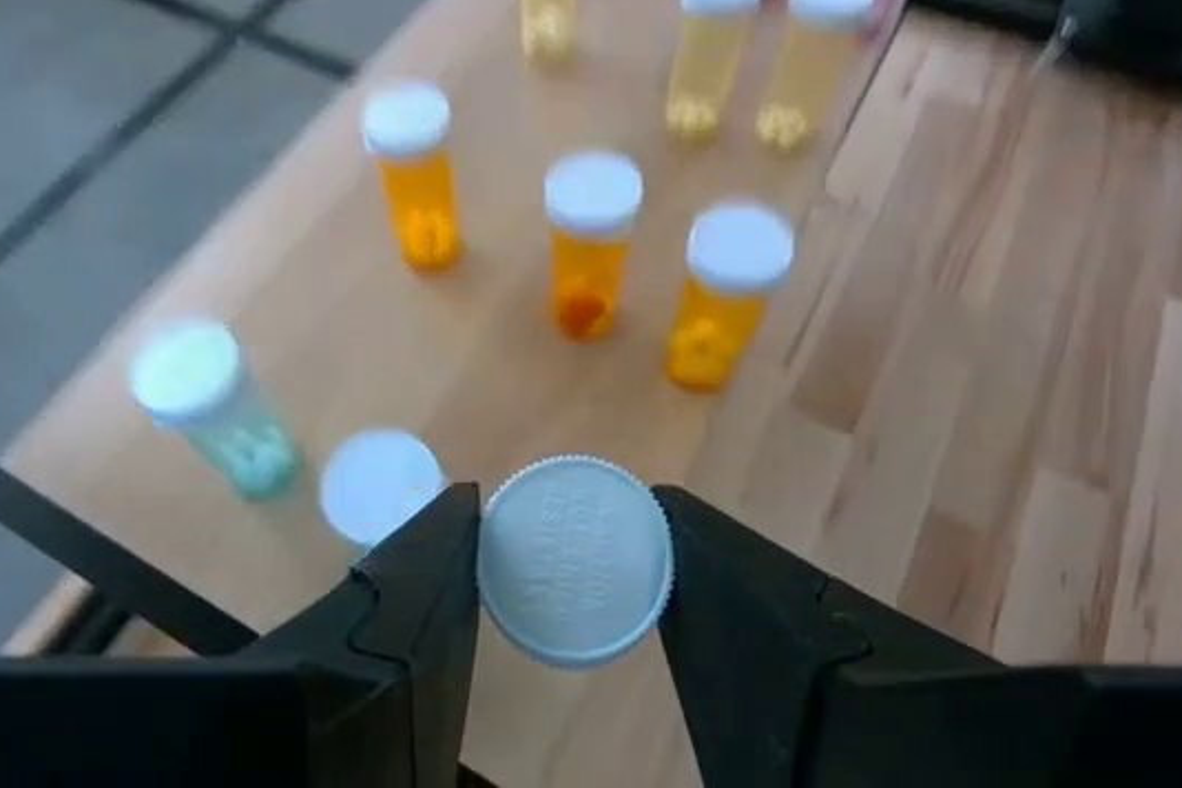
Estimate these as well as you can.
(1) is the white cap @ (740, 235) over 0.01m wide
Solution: Yes.
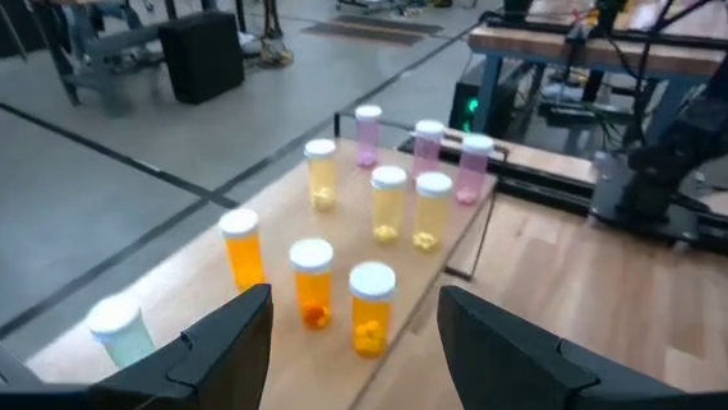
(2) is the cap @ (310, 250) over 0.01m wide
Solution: Yes.
